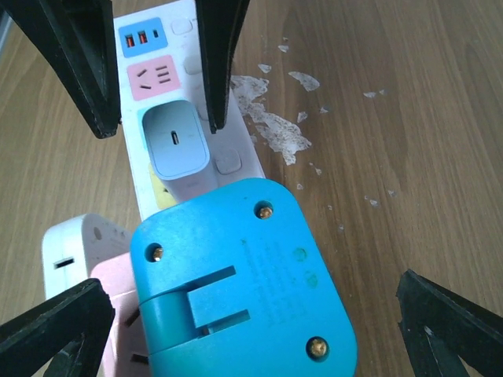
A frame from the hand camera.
(1) Could you work out the 3D offset from the gripper's fingertips to the socket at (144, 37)? Three numbers please, in millimeters, along the camera axes: x right, y up, z backward.
Solution: [-83, 149, -137]
(2) Give the blue adapter's location relative to the fingertip point as (x, y, z) in millimeters; axes follow the camera with x right, y up, z backward.
Solution: [-4, 2, 11]
